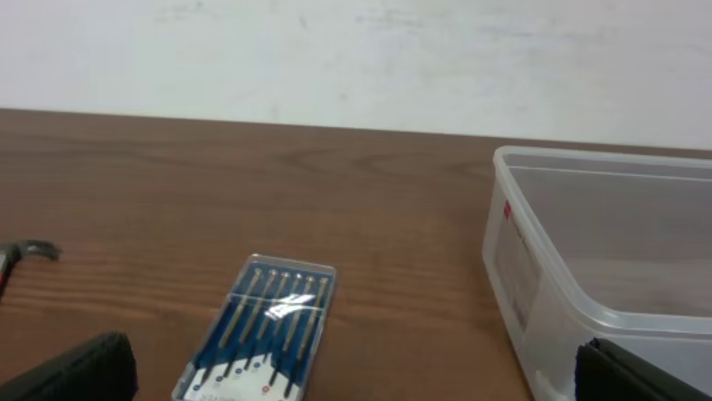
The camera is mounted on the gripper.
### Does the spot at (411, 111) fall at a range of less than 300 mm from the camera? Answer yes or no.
no

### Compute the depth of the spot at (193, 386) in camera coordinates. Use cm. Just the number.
26.8

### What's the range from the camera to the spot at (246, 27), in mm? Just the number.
536

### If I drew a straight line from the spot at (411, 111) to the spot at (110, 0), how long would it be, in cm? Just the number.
38.1

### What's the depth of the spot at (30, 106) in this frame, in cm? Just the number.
58.7

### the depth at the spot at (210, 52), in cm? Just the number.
55.2

